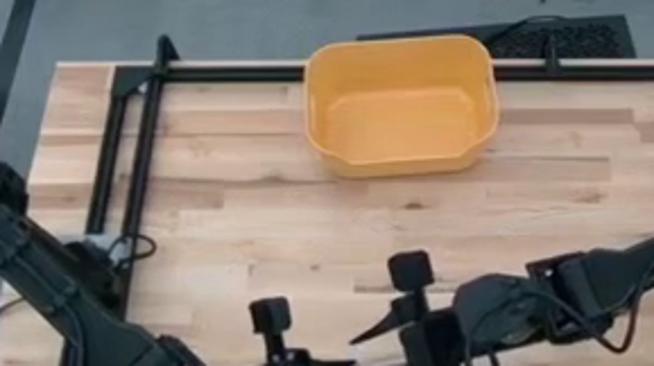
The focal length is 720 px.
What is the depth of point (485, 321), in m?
0.64
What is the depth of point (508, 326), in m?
0.63
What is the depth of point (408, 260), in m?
0.74
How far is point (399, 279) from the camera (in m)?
0.74
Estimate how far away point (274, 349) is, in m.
0.72
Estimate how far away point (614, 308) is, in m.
0.67
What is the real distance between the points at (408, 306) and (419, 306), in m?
0.02
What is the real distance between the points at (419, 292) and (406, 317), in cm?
3.1
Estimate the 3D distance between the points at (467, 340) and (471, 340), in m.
0.005
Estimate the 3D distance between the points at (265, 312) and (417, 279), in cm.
15.5
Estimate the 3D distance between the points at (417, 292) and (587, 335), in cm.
17.9
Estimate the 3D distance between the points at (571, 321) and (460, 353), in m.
0.11
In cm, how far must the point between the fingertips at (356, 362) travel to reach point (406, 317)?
8.8
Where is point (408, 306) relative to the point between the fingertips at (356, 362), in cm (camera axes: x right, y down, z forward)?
5.6, -6.8, -4.0
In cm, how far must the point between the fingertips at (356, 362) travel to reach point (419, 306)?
9.9
